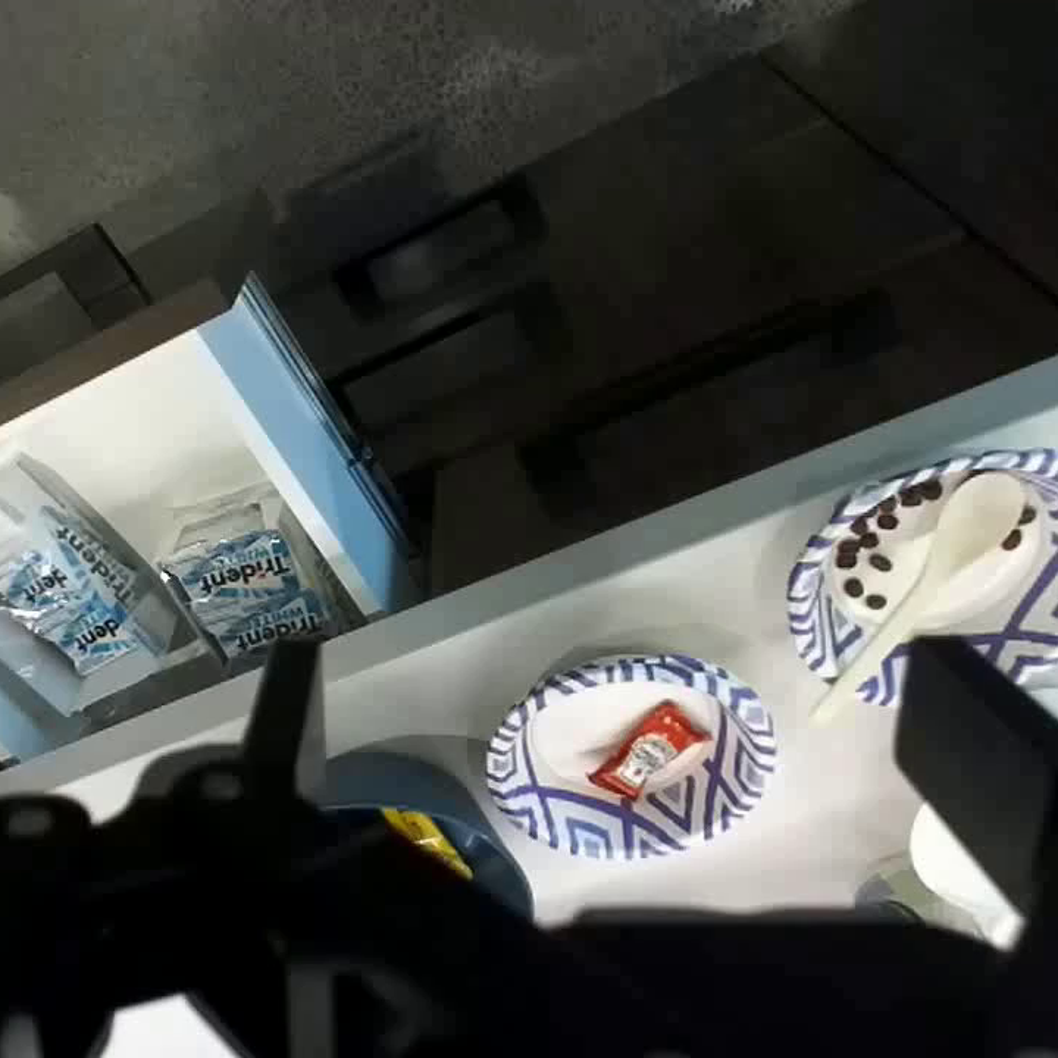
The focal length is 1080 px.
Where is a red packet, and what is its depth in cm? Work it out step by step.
Position in the image: (650, 751)
Opposite edges: (609, 790), (687, 718)
Apparent span = sqrt((687 - 609)^2 + (790 - 718)^2) = 106 px
Actual span ≈ 6.1 cm
Distance = focal length * actual span / apparent span = 1080 * 6.1 / 106 = 62.2 cm
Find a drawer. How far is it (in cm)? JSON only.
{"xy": [291, 388], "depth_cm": 63.0}
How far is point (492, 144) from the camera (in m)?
1.240
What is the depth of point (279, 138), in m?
1.245
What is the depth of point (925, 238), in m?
0.674
